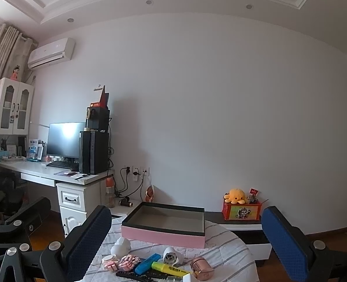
Input: the depth at the toys at (122,263)?
Output: about 0.35 m
Input: Guess how far the point at (106,146) is from the lens.
Output: about 1.61 m
Input: How far do you reckon the toys at (122,263) is from the box at (163,229)?
Output: about 0.19 m
Input: I want to know how far the box at (163,229) is from the camera.
Output: about 0.52 m
Input: How much distance separates the camera from the point at (226,80)?
Output: about 1.65 m
